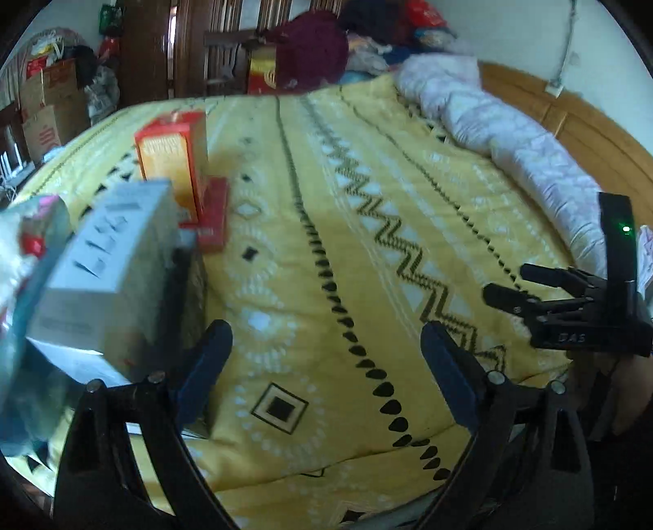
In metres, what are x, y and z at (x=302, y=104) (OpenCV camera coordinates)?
(-0.085, -0.656, 0.917)

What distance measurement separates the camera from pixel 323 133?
66.3 cm

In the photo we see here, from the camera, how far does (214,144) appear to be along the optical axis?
1.708 feet

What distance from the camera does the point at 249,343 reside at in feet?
0.753

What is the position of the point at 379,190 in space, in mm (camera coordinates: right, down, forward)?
(115, -139, 484)

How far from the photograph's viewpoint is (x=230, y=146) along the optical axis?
1.721 ft

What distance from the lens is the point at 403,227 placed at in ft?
1.329

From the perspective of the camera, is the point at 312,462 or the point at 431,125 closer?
the point at 312,462

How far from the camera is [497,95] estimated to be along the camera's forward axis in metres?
0.788

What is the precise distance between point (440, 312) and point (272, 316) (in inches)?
8.12

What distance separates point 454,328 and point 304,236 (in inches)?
9.35

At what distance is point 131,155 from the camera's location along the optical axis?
446mm

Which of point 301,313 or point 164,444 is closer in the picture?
point 164,444

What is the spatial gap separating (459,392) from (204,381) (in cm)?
8.9

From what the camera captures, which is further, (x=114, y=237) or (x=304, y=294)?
(x=304, y=294)

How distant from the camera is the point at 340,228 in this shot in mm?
383

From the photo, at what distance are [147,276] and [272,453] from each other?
0.539ft

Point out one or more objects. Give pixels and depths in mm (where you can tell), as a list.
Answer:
- rolled pale quilt (510,135): 563 mm
- flat red box (212,216): 329 mm
- upright orange box (172,163): 238 mm
- snack bowl (25,253)
- grey-white box (106,261)
